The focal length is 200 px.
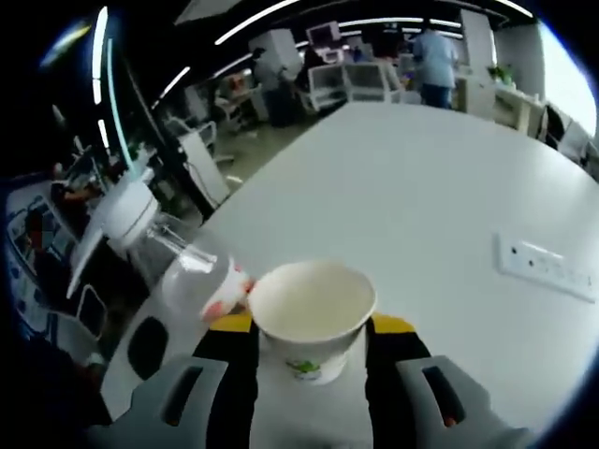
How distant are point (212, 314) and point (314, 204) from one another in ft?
0.731

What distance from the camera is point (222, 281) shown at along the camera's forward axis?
0.096 metres

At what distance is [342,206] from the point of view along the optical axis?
0.898ft

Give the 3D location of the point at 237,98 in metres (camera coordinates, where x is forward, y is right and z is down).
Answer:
(3.290, -1.495, -2.703)

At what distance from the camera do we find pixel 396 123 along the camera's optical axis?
0.430m

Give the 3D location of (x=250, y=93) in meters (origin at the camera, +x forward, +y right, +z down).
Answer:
(3.114, -1.153, -2.662)

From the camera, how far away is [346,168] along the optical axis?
333 mm

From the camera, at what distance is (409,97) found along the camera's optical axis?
1624 mm

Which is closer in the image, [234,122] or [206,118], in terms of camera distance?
[234,122]

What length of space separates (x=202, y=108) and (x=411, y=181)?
498.4cm

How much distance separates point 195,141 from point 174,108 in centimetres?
354.4

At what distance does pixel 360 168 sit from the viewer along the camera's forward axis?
324 mm

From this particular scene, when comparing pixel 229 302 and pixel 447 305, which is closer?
pixel 229 302

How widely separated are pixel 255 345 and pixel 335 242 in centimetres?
16.9

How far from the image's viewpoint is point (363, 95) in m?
1.644

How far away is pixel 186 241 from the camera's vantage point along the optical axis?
0.083m
